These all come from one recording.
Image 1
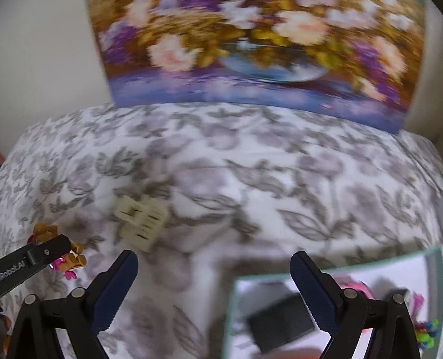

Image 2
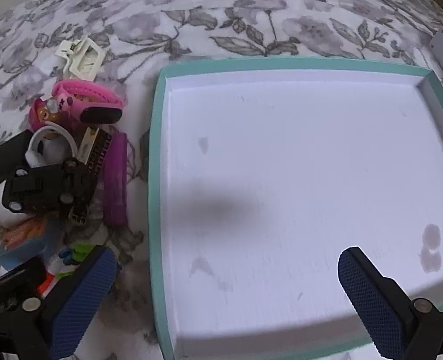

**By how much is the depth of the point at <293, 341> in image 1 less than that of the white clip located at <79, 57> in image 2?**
122 mm

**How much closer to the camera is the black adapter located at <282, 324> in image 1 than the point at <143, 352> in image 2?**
47 mm

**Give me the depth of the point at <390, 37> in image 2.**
About 266 mm

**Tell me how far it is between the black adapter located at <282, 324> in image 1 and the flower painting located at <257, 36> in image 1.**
About 346 mm

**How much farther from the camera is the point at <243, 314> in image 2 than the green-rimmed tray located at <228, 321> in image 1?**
49 mm

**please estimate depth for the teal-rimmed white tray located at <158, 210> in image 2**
About 181 mm

